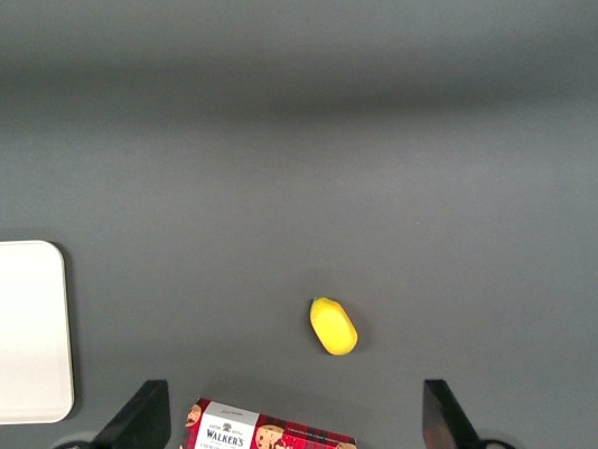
From the lens, the surface at <161, 394> is about 0.13 m away.
The camera's distance to the surface at <203, 127> comes out to 0.61 m.
The distance from the camera to the surface at <417, 442> is 0.59 m.
The surface at <458, 170> and the surface at <169, 305> sit about 0.43 m from each other.
The depth of the surface at <340, 138> is 0.59 m.
From the viewpoint of this photo, the surface at <351, 117> is 0.59 m away.
The range from the camera to the surface at <458, 170> is 0.58 m.
The depth of the surface at <169, 305> is 0.62 m.
